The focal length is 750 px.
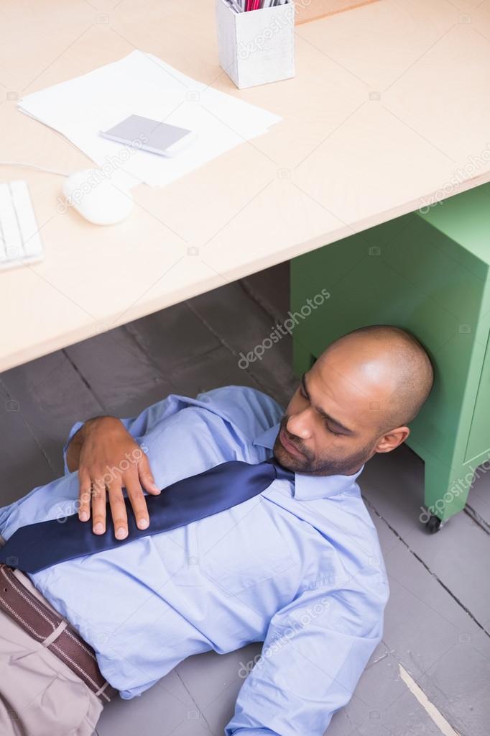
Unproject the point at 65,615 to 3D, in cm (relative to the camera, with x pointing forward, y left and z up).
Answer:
(120, 29, -39)

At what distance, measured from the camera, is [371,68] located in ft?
4.42

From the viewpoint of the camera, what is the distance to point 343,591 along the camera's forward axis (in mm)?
1271

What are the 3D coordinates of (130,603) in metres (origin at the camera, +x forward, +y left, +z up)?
(1.21, 0.18, -0.38)

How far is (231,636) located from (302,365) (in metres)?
0.77

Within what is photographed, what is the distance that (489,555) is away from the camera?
158cm

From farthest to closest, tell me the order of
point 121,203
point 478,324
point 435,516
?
point 435,516
point 478,324
point 121,203

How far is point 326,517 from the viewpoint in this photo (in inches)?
51.9

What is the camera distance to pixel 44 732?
115 centimetres

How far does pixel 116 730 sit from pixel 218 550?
42cm

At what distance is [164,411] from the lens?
153 cm

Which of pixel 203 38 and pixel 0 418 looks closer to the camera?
pixel 203 38

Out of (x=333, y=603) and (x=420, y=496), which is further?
(x=420, y=496)

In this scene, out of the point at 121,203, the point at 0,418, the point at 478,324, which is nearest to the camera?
the point at 121,203

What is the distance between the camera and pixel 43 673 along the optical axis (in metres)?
1.16

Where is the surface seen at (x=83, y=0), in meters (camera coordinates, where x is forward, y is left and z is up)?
(1.59, 0.34, 0.78)

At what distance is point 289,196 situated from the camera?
1.08 m

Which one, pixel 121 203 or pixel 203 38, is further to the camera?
pixel 203 38

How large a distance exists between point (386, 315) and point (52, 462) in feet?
2.88

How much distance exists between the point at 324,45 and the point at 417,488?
96 cm

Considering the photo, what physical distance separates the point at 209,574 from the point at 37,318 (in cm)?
55

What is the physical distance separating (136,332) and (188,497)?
93 centimetres

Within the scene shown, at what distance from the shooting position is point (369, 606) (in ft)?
4.24
